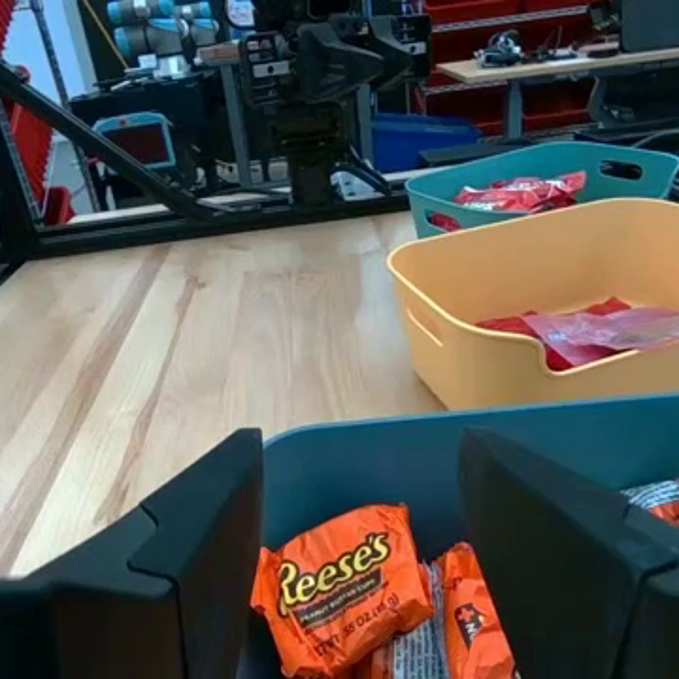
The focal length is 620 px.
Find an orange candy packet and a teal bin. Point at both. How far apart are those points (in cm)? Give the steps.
Orange candy packet: pixel (338, 585), depth ≈ 21.0 cm
Teal bin: pixel (632, 172), depth ≈ 55.0 cm
Gap in the image plane ≈ 37.0 cm
Depth gap = 55.0 − 21.0 = 34.0 cm
Distance = √(gap in the image plane² + depth gap²) = √(37.0² + 34.0²) = 50.2 cm
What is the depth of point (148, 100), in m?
2.829
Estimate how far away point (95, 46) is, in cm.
305.7
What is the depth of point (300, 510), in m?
0.242
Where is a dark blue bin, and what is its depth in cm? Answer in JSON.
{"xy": [406, 134], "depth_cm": 288.8}
